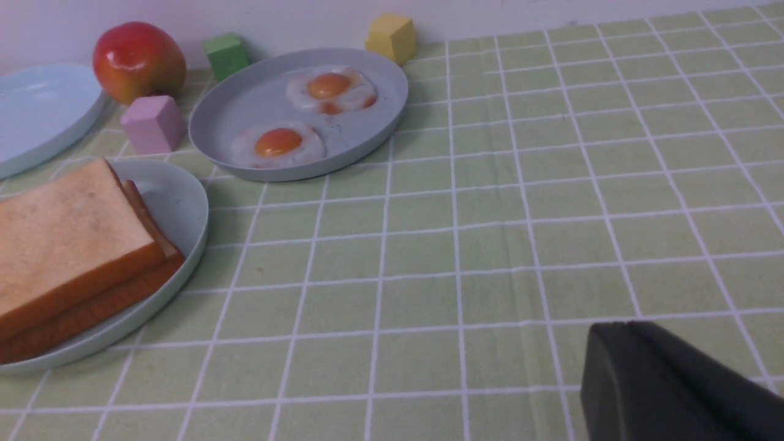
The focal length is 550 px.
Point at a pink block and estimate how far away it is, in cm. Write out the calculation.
Location: (154, 123)
Edges: (140, 97), (167, 152)
Size in the image = √((167 − 140)² + (152 − 97)²) = 61 px
True size ≈ 5.2 cm
Depth = focal length × true size / size in the image = 550 × 5.2 / 61 = 46.9 cm
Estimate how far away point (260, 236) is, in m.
0.382
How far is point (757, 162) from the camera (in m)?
0.362
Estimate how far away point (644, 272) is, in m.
0.313
